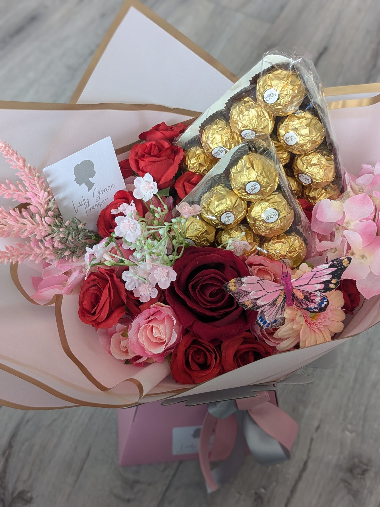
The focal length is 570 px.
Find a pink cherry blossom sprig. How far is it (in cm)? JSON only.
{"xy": [144, 242], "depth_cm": 37.3}
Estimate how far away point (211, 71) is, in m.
0.47
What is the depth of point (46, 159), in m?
0.44
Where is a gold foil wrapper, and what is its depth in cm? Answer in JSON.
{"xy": [254, 177], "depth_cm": 38.0}
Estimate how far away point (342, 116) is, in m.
0.44
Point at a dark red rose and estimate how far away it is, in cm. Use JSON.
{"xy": [208, 293], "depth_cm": 36.9}
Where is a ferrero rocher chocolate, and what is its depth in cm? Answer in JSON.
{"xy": [270, 215], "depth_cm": 38.9}
